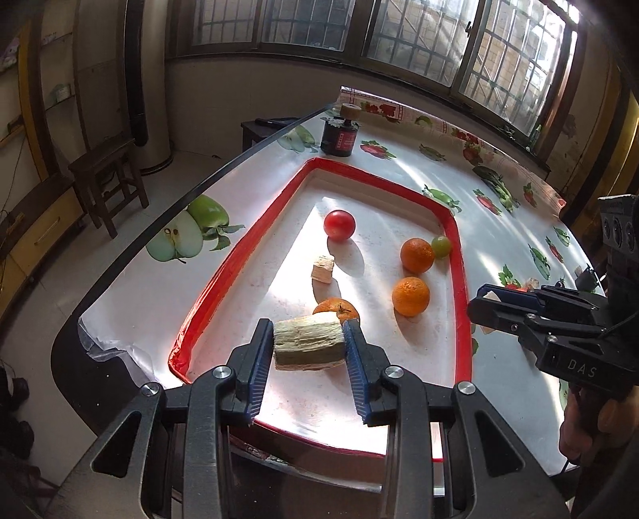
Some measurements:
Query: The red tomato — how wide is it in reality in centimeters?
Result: approx. 3.2cm
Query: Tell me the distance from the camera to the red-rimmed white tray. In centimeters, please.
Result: approx. 20.9cm
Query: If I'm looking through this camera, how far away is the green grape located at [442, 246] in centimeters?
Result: approx. 25.4cm
